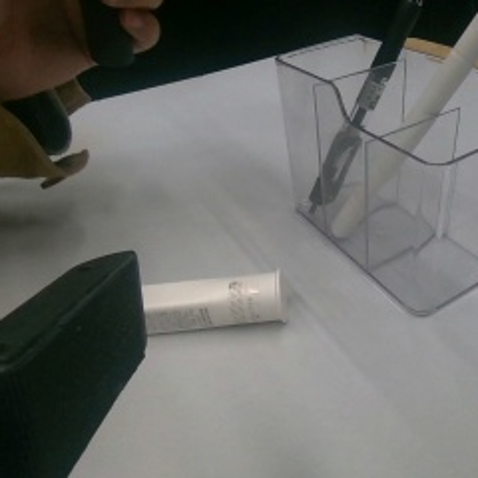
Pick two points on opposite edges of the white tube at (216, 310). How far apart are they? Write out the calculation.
Physical span ≈ 2.4 cm
Endpoints: (213, 280), (218, 327)
Apparent span = sqrt((218 - 213)^2 + (327 - 280)^2) = 47 px
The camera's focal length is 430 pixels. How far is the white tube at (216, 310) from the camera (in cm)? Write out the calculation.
Distance = focal length * physical span / apparent span = 430 * 2.4 / 47 = 22.0 cm
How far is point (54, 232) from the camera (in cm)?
30.4
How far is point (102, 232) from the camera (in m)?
0.299
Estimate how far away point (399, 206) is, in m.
0.190
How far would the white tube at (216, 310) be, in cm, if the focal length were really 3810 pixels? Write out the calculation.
Distance = focal length * physical span / apparent span = 3810 * 2.4 / 47 = 194.6 cm
